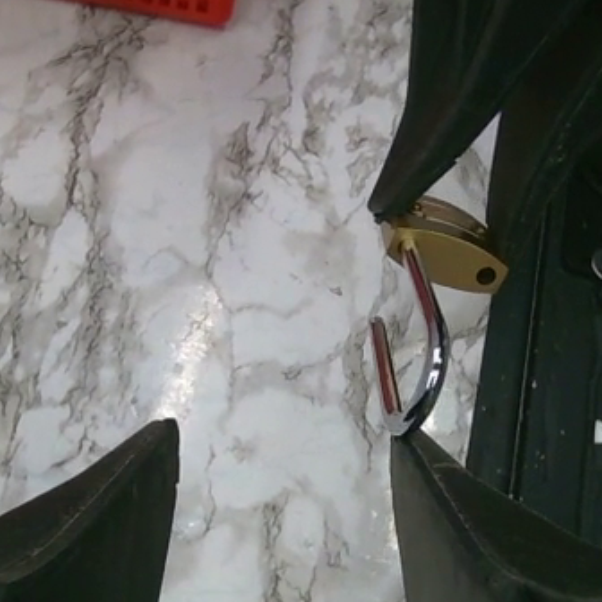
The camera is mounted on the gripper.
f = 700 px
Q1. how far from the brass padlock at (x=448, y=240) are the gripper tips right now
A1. My estimate: 6.1cm.

